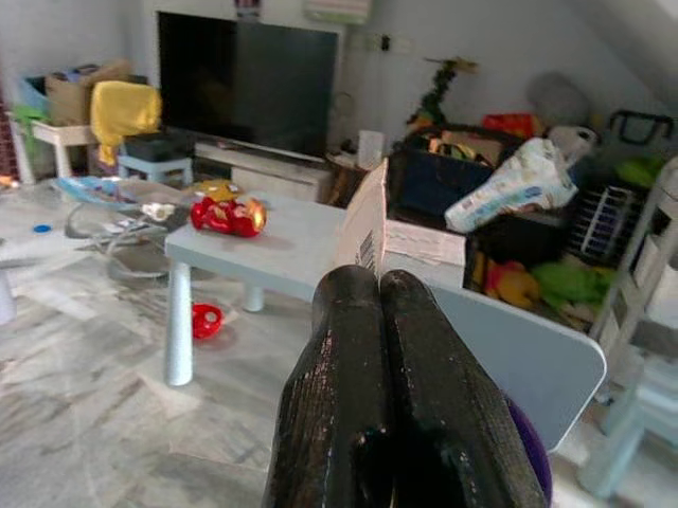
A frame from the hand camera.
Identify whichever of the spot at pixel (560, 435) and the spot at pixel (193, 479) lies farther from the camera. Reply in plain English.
I think the spot at pixel (193, 479).
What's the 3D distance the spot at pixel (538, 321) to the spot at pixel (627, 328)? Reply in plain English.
Somewhere around 94 centimetres.
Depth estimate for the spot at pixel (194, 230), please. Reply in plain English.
Depth: 110 centimetres.
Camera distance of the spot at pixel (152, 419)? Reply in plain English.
Its depth is about 114 centimetres.
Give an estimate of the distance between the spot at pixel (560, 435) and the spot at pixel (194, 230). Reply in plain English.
They're about 91 centimetres apart.
